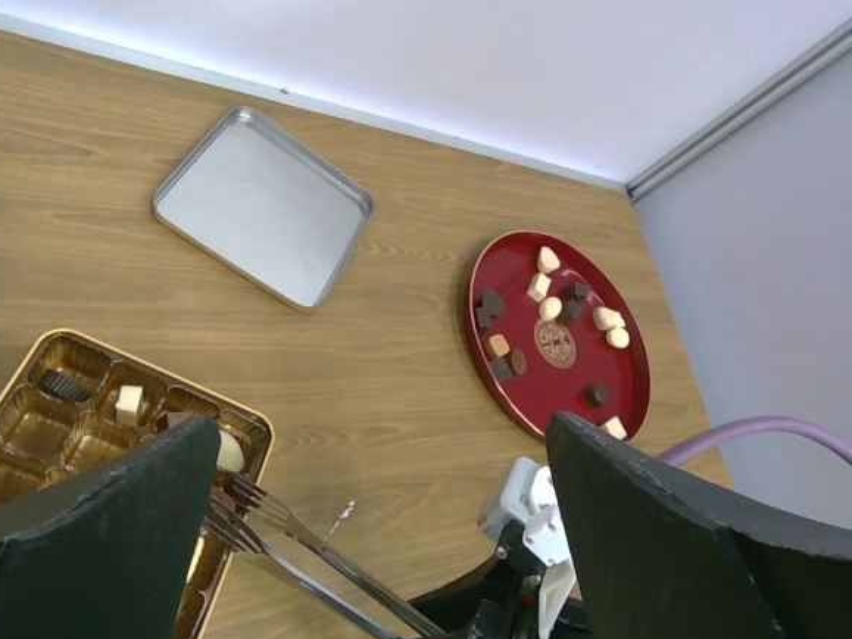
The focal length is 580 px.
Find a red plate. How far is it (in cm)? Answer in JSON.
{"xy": [568, 357], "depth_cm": 73.6}
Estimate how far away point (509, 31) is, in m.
0.673
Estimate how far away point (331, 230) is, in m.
0.628
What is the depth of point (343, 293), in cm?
60.5
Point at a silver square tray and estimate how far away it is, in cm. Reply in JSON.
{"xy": [252, 198], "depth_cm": 59.2}
